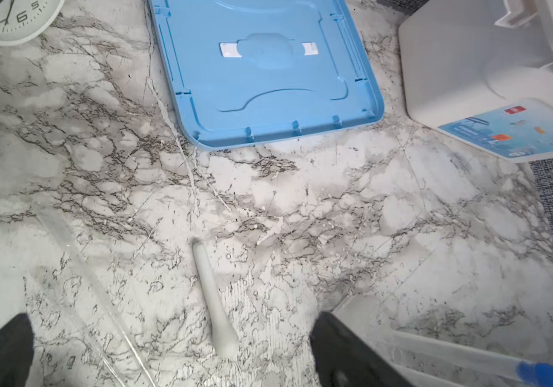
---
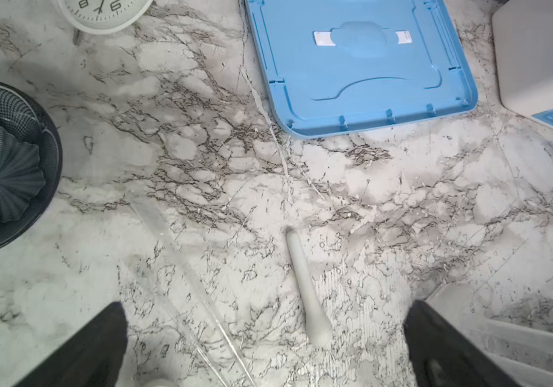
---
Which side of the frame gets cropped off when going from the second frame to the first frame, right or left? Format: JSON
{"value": "left"}
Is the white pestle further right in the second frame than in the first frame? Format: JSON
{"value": "yes"}
